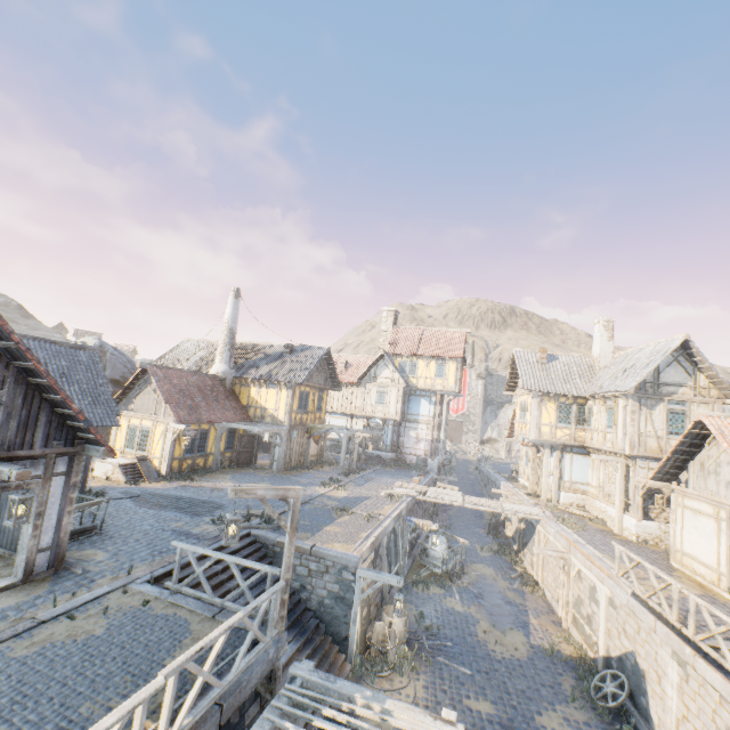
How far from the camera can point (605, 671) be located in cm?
1180

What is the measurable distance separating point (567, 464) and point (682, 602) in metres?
12.0

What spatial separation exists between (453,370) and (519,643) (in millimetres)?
20903

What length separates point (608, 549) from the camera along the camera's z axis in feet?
51.4

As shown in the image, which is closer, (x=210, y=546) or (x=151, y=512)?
(x=210, y=546)

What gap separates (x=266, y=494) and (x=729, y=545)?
601 inches

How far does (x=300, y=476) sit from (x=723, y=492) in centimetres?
1980

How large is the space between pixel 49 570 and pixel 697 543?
20.5 meters

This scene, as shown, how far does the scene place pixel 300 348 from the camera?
2755 cm

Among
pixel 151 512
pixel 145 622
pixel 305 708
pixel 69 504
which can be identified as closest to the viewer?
pixel 305 708

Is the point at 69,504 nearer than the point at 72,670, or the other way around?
the point at 72,670

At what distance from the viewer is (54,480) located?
28.9 feet

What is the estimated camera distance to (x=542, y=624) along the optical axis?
15266 millimetres

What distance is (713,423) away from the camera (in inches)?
487

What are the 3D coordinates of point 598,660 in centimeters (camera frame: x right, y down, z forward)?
(807, 1024, 1263)

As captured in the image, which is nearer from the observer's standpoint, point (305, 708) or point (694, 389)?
point (305, 708)

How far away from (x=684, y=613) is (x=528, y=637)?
5.76 meters

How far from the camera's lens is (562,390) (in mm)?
22547

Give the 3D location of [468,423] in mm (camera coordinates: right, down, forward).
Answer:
(18365, 10451, 64938)

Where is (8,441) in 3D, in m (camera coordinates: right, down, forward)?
(-7.50, 1.62, 7.68)

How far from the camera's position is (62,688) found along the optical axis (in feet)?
18.8

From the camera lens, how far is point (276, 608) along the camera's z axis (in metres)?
7.71

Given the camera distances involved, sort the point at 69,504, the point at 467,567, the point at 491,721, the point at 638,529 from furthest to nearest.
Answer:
the point at 467,567 → the point at 638,529 → the point at 491,721 → the point at 69,504
